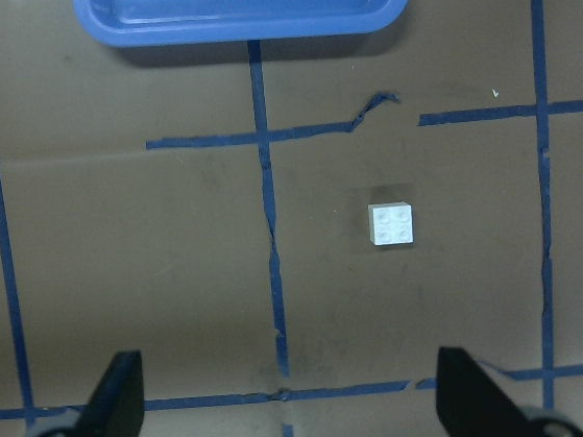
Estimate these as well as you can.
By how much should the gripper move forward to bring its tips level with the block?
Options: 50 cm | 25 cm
25 cm

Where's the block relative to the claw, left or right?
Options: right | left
right

